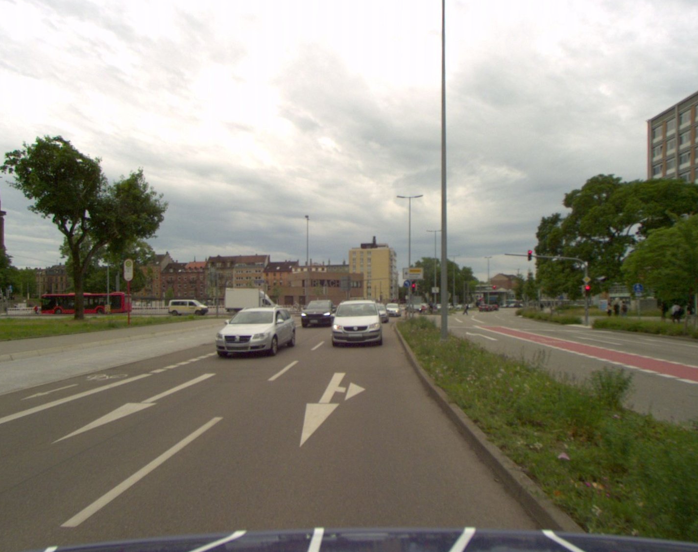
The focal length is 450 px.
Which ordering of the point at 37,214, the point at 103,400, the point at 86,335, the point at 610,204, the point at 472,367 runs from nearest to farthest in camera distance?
the point at 103,400, the point at 472,367, the point at 86,335, the point at 37,214, the point at 610,204

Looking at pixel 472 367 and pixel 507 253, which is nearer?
pixel 472 367

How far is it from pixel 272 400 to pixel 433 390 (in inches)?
109

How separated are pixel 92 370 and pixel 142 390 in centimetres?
383

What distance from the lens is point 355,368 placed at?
435 inches

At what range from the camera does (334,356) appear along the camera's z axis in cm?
1362

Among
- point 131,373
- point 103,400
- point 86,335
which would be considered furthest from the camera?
point 86,335

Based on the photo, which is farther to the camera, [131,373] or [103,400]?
[131,373]

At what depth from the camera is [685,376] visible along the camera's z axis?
36.5 ft

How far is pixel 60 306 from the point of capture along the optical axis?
58.8 m

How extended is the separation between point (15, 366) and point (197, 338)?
8962 mm

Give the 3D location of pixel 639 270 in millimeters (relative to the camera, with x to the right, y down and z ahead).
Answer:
(21510, -271, 35065)

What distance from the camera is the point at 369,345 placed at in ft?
53.6

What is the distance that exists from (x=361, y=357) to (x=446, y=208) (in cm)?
557

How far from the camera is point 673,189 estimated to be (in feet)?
198

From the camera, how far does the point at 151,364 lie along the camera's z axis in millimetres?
12421

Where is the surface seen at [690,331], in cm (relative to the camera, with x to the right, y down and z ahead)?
(1729, 293, 2388)

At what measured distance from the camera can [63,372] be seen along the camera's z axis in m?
10.8

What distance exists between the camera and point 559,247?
243 ft

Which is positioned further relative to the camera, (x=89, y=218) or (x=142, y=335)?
(x=89, y=218)

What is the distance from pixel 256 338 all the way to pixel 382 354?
394 centimetres

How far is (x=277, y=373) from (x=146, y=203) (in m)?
22.1

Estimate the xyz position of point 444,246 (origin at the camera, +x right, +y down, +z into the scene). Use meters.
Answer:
(2.96, -0.90, 14.61)
